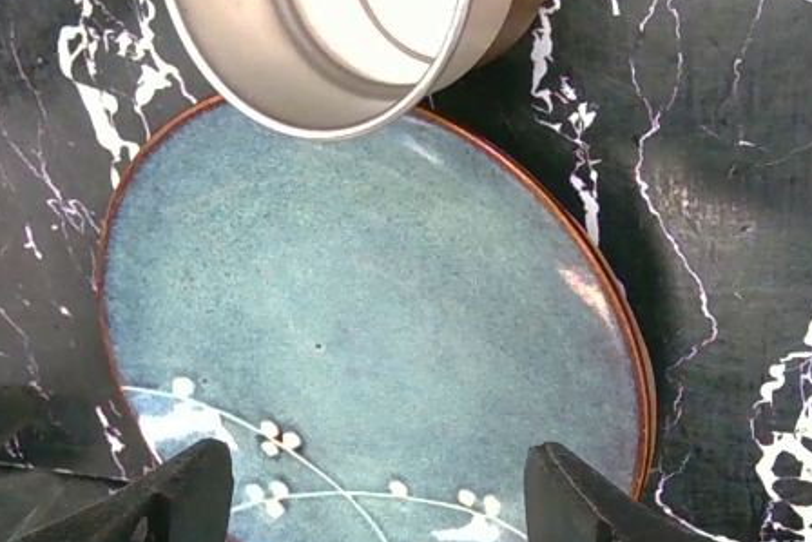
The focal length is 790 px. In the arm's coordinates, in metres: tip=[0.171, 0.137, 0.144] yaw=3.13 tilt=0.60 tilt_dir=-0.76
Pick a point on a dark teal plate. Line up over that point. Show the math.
Dark teal plate: pixel (367, 319)
Where the gripper would land: (545, 272)
Offset right in the image ≈ -0.065 m
Offset up in the image ≈ -0.031 m
Image right, in the arm's axes = (cos(yaw), sin(yaw)) = (cos(3.13), sin(3.13)) = (-1.000, 0.012)
Image up, in the arm's axes = (-sin(yaw), cos(yaw)) = (-0.012, -1.000)
Move = offset right × image right + offset up × image up = -0.065 × (-1.000, 0.012) + (-0.031) × (-0.012, -1.000) = (0.065, 0.030) m
New position = tip + move = (0.171, 0.137) + (0.065, 0.030) = (0.236, 0.167) m
Distance to move = √(0.065² + 0.030²) = 0.072 m
Already lined up (within 0.02 m)? 0.072 ≥ 0.02, so no
